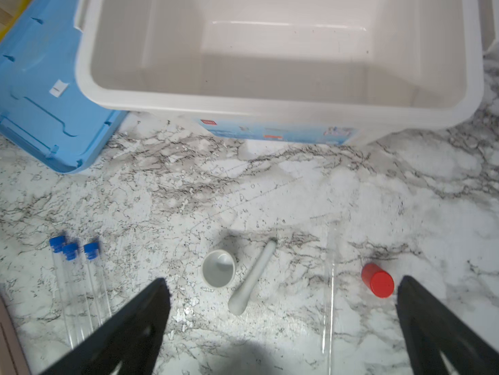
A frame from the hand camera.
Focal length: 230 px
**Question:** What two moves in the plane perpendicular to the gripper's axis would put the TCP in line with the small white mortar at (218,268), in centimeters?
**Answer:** Left: 8.1 cm, down: 18.1 cm.

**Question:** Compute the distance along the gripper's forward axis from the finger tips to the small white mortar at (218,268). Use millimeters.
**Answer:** 162 mm.

